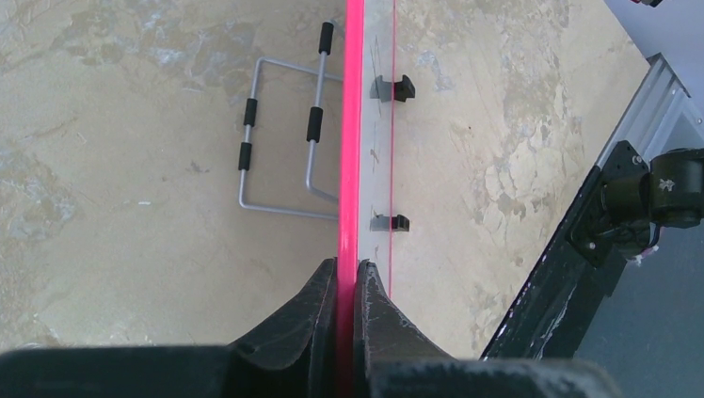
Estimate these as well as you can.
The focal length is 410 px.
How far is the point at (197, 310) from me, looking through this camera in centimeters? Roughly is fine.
36 cm
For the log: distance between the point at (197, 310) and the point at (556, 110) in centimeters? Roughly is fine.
52 cm
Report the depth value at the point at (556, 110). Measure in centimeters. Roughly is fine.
56 cm
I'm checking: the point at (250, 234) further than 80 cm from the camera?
no
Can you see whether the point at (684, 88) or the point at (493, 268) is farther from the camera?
the point at (684, 88)
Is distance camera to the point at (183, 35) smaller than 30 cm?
no
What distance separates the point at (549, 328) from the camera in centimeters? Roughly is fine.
50 cm
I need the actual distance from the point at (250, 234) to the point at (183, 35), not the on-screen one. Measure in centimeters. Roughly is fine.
20 cm
